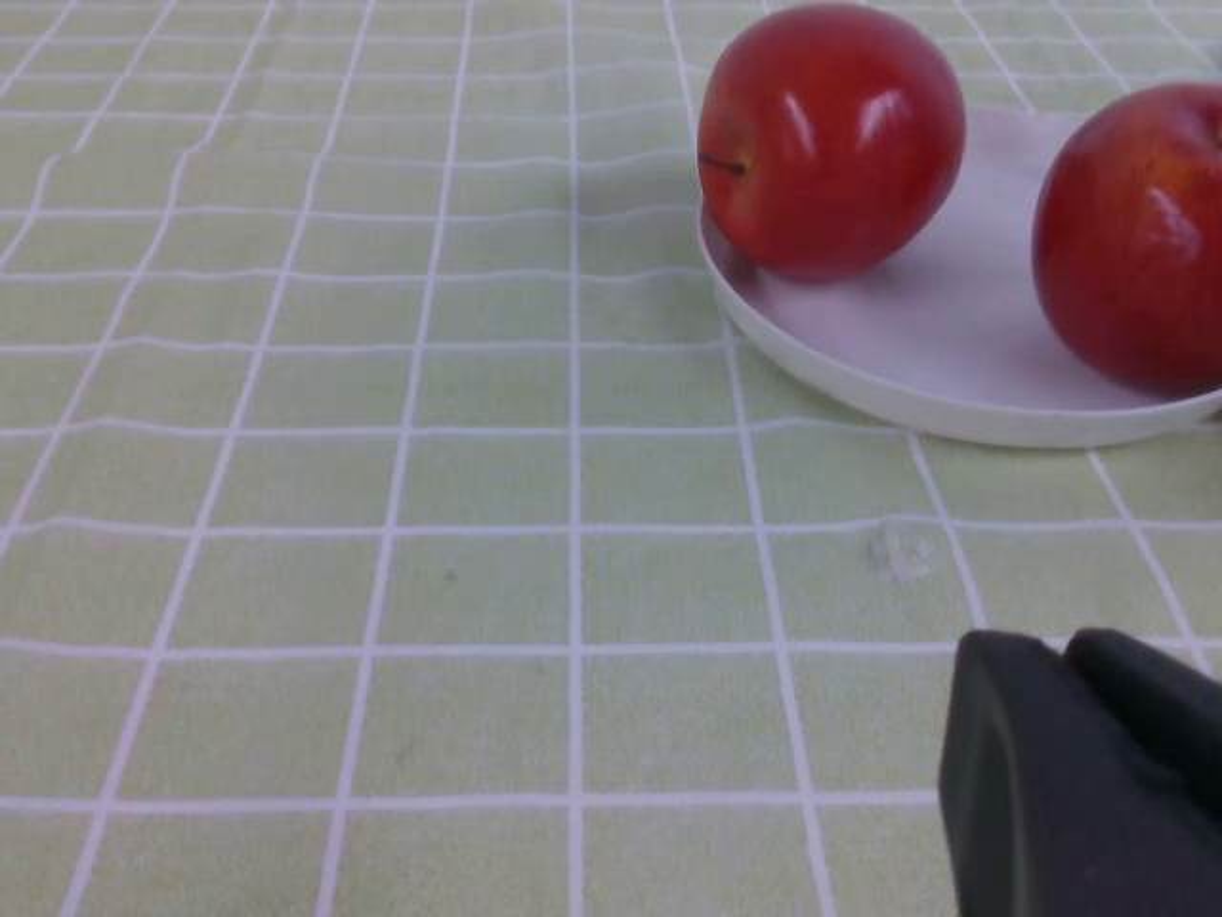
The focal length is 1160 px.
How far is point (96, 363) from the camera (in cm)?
34.4
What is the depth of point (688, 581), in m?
0.283
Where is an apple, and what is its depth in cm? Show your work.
Location: (831, 136)
Edge pixels: (697, 143), (965, 143)
Span in the image = 965 − 697 = 268 px
True span ≈ 7.9 cm
Distance = focal length × true span / span in the image = 1160 × 7.9 / 268 = 34.2 cm
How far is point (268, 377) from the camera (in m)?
0.340
